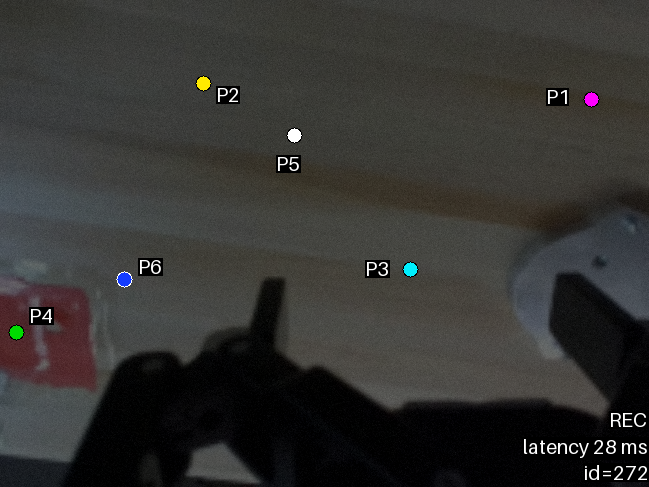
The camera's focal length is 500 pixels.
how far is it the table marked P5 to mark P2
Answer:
about 0.088 m
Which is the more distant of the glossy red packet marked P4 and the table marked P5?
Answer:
the glossy red packet
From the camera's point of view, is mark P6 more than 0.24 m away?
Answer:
yes
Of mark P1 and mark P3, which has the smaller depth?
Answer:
mark P1
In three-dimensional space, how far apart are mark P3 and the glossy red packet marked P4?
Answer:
about 0.448 m
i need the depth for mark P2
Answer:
about 0.419 m
